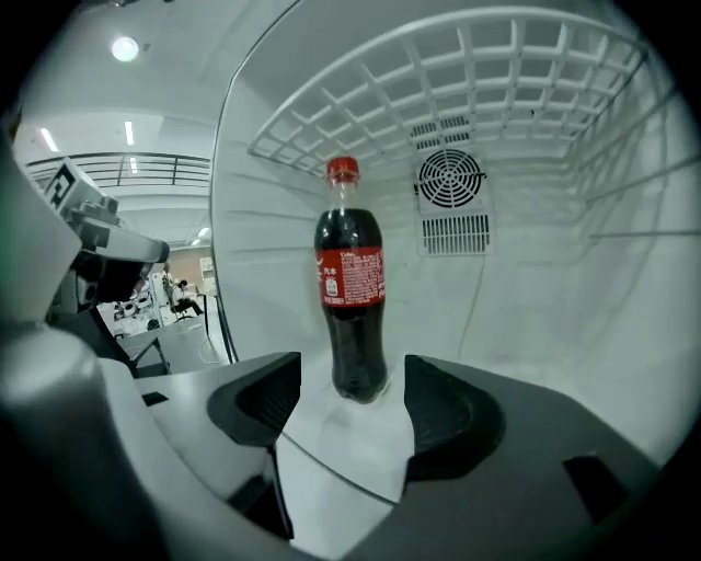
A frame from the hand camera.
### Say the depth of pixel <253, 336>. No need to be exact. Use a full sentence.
From the viewpoint of this photo, pixel <253, 336> is 16 cm away.

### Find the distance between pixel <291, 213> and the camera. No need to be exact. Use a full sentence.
Pixel <291, 213> appears at a camera distance of 19 cm.

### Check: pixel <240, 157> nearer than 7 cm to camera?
No.

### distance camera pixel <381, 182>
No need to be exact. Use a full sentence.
Seen from the camera, pixel <381, 182> lies at a depth of 24 cm.

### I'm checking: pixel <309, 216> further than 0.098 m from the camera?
Yes.

